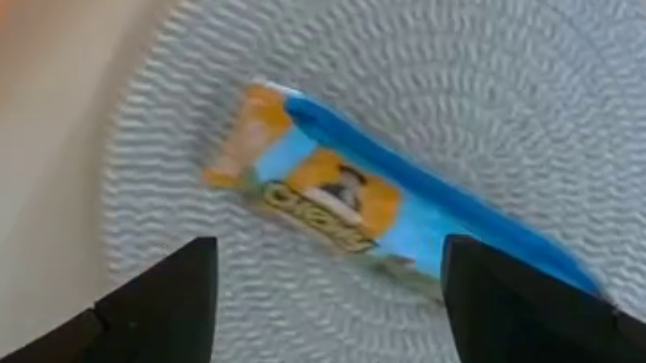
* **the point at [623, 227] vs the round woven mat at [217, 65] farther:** point at [623, 227]
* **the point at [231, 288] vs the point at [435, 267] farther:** point at [231, 288]
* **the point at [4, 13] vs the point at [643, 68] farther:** point at [643, 68]
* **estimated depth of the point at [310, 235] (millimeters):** 195
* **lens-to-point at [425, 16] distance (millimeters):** 193
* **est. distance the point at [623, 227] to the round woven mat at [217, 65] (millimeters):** 159
